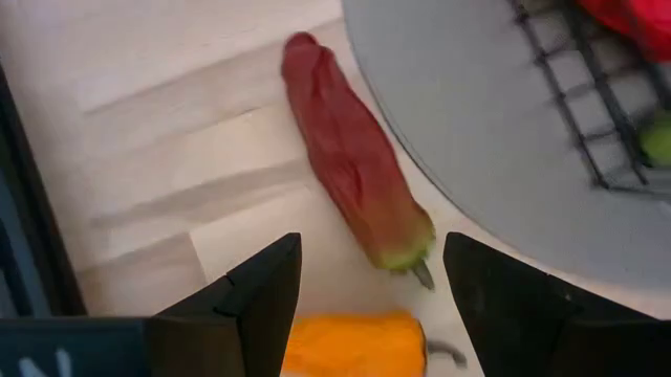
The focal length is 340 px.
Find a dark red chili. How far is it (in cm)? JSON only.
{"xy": [351, 172], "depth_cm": 14.8}
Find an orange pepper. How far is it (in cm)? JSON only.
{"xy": [351, 346], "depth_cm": 14.8}
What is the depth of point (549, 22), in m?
0.201
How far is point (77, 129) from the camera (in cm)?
16.1
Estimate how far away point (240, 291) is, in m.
0.067
